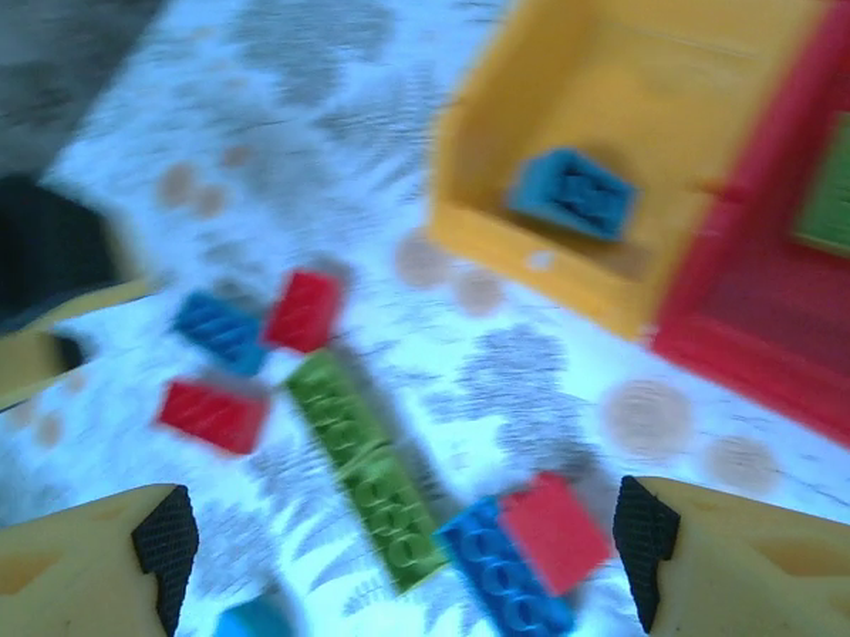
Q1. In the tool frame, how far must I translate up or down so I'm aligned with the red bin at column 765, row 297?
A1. Move 3.7 cm down.

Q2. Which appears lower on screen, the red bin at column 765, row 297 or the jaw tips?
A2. The jaw tips are lower in the photo.

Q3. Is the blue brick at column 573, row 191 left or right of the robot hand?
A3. I'd say right.

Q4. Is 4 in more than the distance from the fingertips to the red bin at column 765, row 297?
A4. No

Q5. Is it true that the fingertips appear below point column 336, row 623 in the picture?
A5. No.

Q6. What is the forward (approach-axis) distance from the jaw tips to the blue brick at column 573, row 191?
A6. Approx. 20.1 cm.

